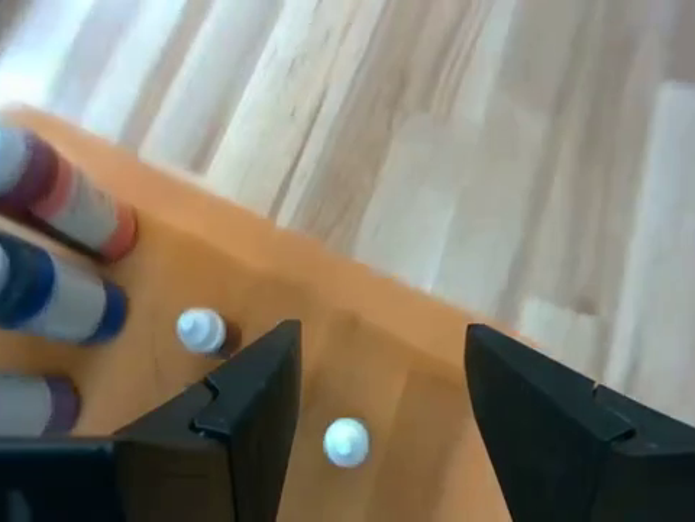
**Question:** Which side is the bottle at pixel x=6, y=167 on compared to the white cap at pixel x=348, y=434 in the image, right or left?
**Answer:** Left

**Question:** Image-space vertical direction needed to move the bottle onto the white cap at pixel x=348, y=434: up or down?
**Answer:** Down

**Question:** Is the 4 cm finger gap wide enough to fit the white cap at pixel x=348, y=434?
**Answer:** Yes

